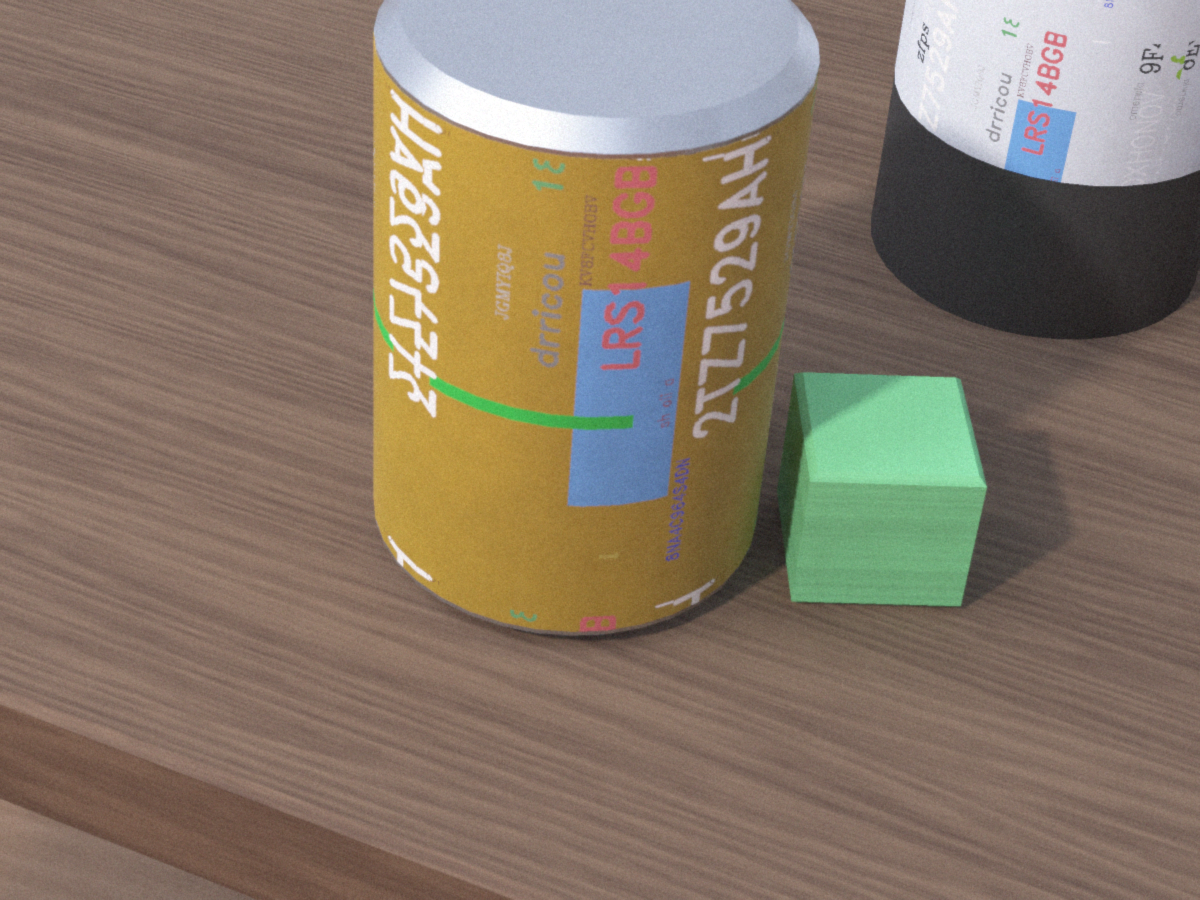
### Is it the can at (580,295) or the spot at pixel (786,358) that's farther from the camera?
the spot at pixel (786,358)

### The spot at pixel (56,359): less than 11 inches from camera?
no

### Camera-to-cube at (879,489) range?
about 16.2 inches

